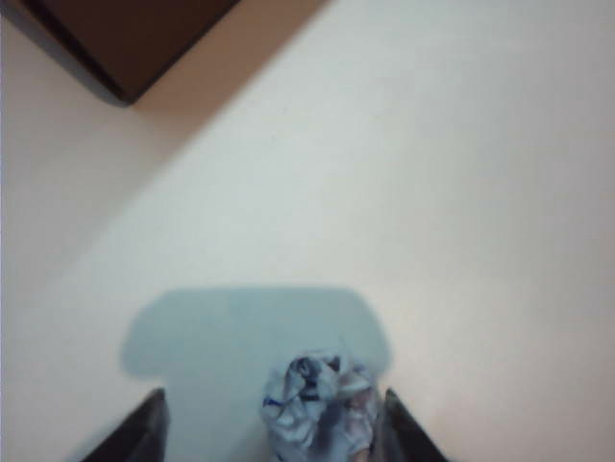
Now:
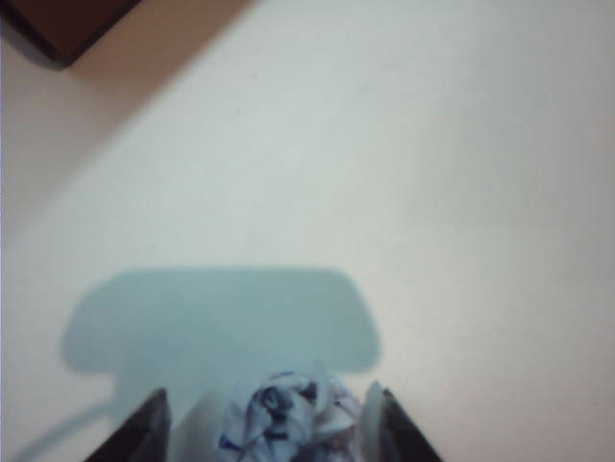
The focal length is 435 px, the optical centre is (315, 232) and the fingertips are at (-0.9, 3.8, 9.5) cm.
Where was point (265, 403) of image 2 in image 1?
[300, 370]
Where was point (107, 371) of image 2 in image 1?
[158, 375]
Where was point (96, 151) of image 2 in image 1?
[155, 175]
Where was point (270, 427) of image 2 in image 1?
[304, 389]
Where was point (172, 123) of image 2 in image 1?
[218, 150]
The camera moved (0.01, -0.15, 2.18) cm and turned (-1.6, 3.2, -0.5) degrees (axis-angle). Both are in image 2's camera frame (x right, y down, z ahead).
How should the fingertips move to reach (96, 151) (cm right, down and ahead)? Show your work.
In image 1: (155, 175)
Lens distortion: small
Corrected for the turn = (155, 175) rotated by (1.6, -3.2, 0.5) degrees = (127, 160)
Shift in x = 127 − 96 = 31 px
Pixels from centre = 127 − 315 = -188 px
Depth = (focal length × move right − pixels from centre × move ahead) / shift = (435 × 0.01 − (-188) × 2.18) / 31 = (4.35 − (-409.84)) / 31 = 414.19 / 31 = 13.4 cm
Right of the camera = (x − centre x) × depth / focal length = (96 − 315) × 13.4 / 435 = -6.7 cm
Down from the camera = (y − centre y) × depth / focal length = (151 − 232) × 13.4 / 435 = -2.5 cm
Offset = (right, down, depth) − fingertips = (-6.7, -2.5, 13.4) − (-0.9, 3.8, 9.5) = (-5.8, -6.3, 3.9) cm
Would closing now pinch that exact spot? no
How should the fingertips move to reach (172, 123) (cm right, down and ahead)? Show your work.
In image 1: (218, 150)
Lens distortion: small
Corrected for the turn = (218, 150) rotated by (1.6, -3.2, 0.5) degrees = (192, 135)
Shift in x = 192 − 172 = 20 px
Pixels from centre = 192 − 315 = -123 px
Depth = (focal length × move right − pixels from centre × move ahead) / shift = (435 × 0.01 − (-123) × 2.18) / 20 = (4.35 − (-268.14)) / 20 = 272.49 / 20 = 13.6 cm
Right of the camera = (x − centre x) × depth / focal length = (172 − 315) × 13.6 / 435 = -4.5 cm
Down from the camera = (y − centre y) × depth / focal length = (123 − 232) × 13.6 / 435 = -3.4 cm
Offset = (right, down, depth) − fingertips = (-4.5, -3.4, 13.6) − (-0.9, 3.8, 9.5) = (-3.6, -7.2, 4.1) cm
Would closing now pinch that exact spot? no
